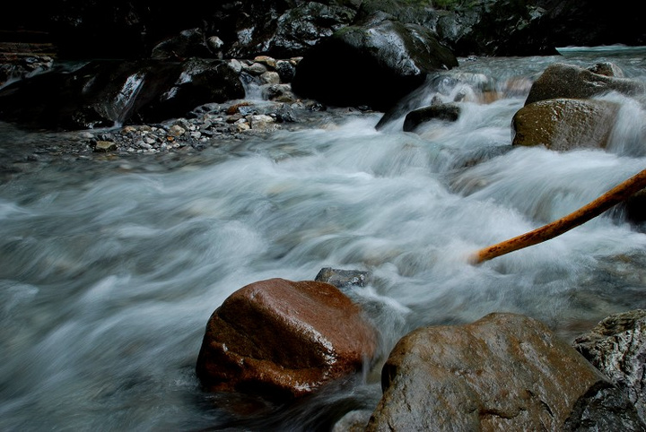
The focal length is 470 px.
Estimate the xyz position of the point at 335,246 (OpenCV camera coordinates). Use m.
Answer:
(0.11, 0.29, 4.46)

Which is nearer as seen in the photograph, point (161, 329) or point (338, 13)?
point (161, 329)

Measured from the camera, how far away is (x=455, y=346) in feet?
6.48

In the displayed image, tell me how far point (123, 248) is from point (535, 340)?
4067mm

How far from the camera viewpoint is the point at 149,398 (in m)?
2.68

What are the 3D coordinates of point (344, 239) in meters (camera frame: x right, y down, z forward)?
(0.21, 0.23, 4.59)

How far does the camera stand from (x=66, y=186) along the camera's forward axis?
659 cm

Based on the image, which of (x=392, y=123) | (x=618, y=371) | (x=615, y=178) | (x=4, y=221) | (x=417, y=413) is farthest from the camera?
(x=392, y=123)

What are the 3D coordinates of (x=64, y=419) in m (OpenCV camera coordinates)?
(-1.43, 1.12, 2.59)

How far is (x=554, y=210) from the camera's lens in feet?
15.0

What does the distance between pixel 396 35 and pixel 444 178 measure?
5.38m

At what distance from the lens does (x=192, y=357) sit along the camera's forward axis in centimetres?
304

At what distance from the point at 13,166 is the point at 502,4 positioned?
624 inches

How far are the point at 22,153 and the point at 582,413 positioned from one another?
28.4ft

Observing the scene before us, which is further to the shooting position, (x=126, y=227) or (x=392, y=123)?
(x=392, y=123)

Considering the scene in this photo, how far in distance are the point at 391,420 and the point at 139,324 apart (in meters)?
2.56

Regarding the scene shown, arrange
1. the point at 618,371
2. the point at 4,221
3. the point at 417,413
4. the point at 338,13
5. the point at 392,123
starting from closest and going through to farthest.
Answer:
the point at 417,413, the point at 618,371, the point at 4,221, the point at 392,123, the point at 338,13

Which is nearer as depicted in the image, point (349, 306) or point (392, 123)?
point (349, 306)

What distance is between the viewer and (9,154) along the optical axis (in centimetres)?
774

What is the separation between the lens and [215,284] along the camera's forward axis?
409cm

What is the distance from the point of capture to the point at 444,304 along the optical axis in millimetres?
3396

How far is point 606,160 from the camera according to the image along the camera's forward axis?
5.23 m

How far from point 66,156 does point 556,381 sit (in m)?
7.90
